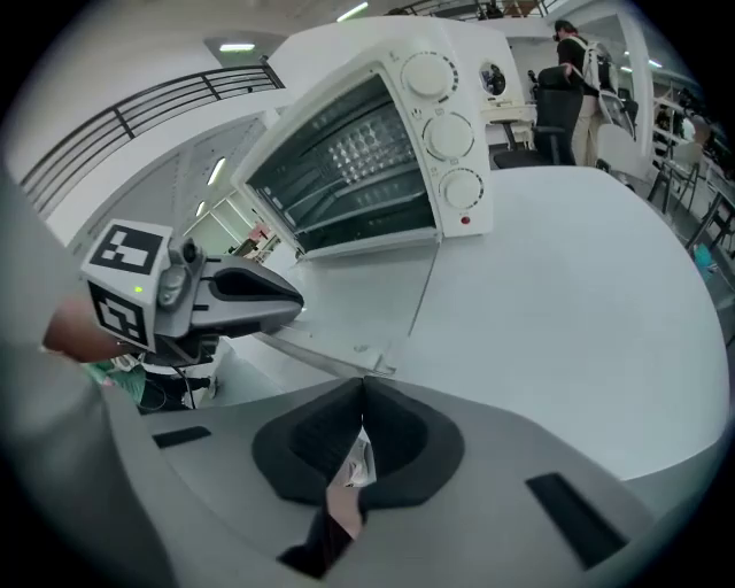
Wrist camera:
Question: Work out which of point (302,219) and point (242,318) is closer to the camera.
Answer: I'd say point (242,318).

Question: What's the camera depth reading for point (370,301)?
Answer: Estimated at 280 mm.

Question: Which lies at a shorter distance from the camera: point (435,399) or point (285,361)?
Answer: point (435,399)

